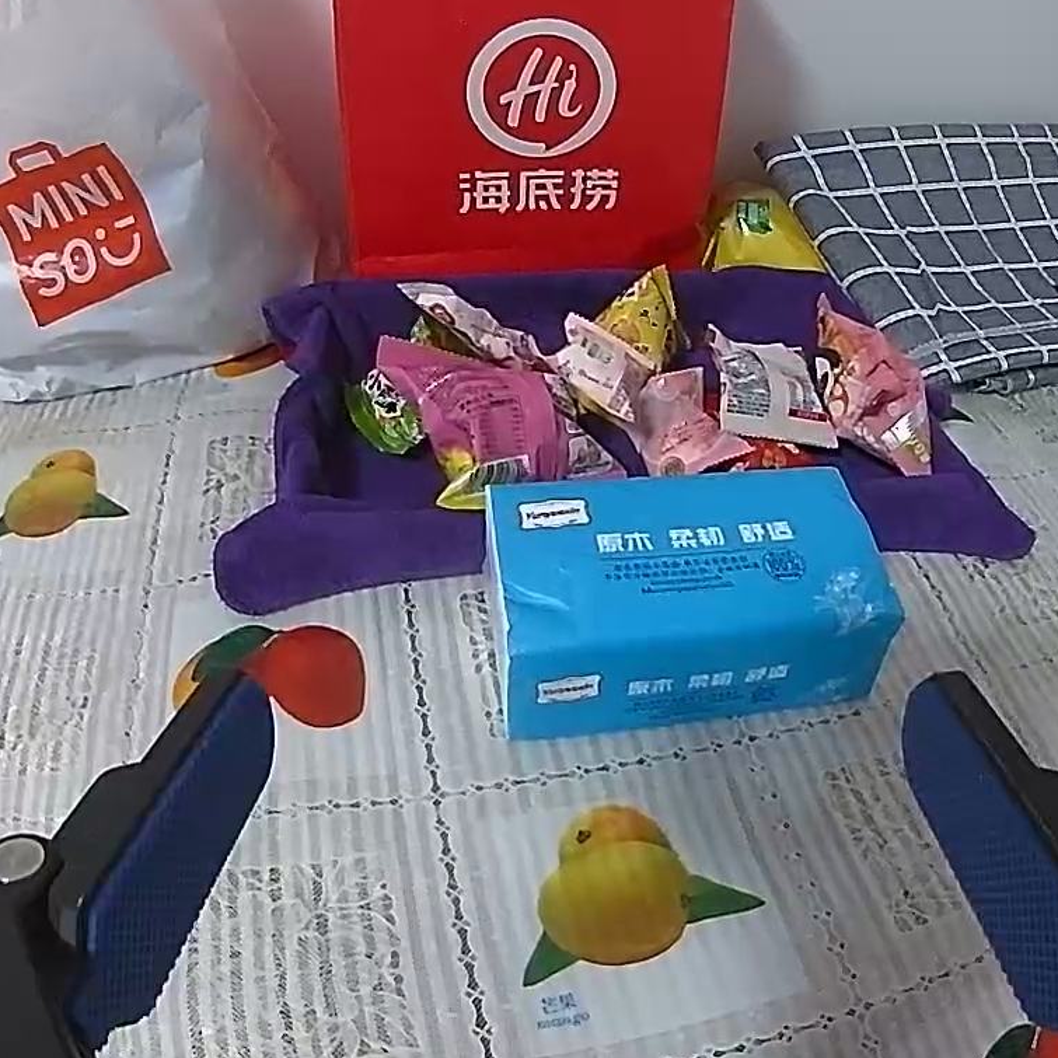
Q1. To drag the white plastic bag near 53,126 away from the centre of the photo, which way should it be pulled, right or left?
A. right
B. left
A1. B

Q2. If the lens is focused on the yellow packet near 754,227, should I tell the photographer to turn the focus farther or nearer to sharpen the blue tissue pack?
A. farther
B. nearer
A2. B

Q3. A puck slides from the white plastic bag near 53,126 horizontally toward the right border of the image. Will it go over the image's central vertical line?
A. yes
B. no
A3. A

